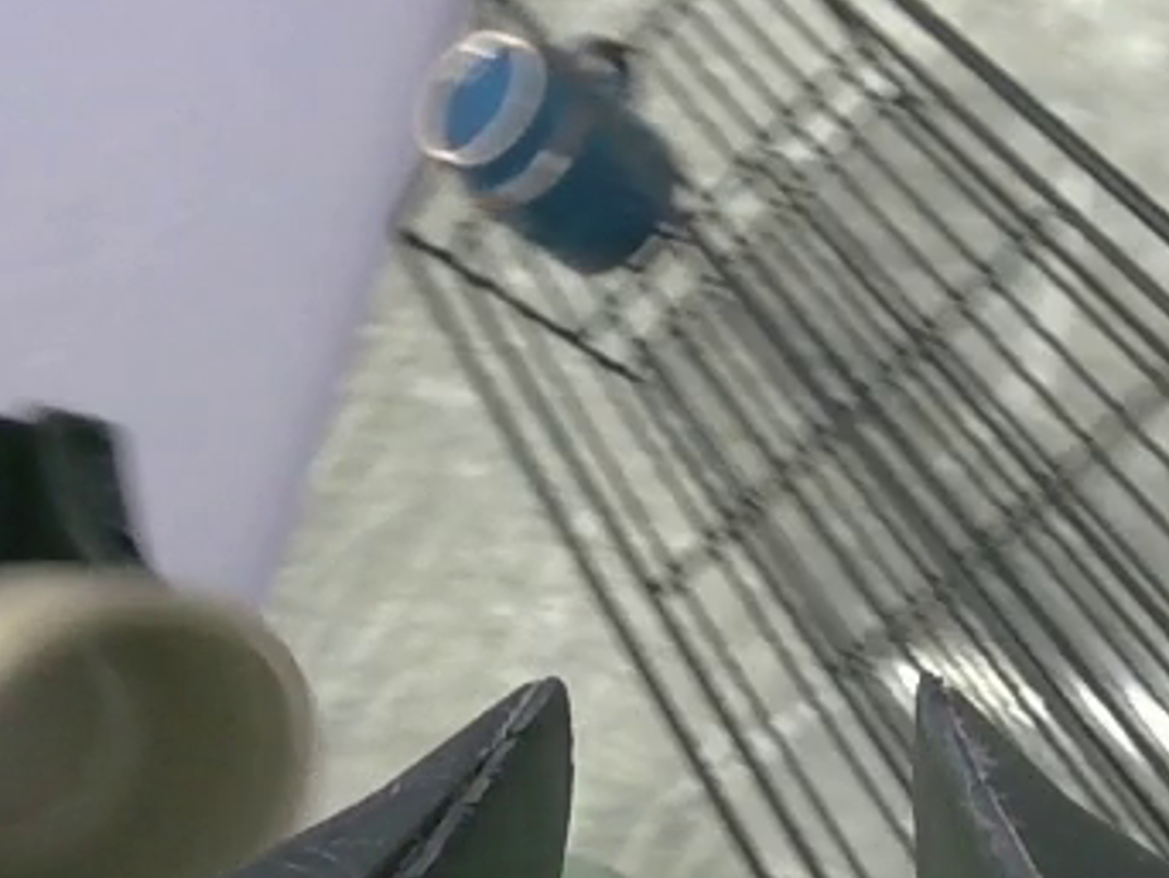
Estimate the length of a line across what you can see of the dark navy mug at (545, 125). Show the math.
Physical span ≈ 9.4 cm
Opposite edges: (460, 45), (657, 230)
Span in the image = √((657 - 460)² + (230 - 45)²) = 270 px
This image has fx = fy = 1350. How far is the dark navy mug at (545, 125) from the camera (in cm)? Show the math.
Depth = focal length · physical span / span in the image = 1350 · 9.4 / 270 = 47.0 cm
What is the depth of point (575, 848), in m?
0.637
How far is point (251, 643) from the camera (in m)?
0.231
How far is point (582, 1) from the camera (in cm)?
81.6
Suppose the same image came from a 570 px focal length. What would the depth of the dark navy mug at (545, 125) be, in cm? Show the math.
Depth = focal length · physical span / span in the image = 570 · 9.4 / 270 = 19.8 cm
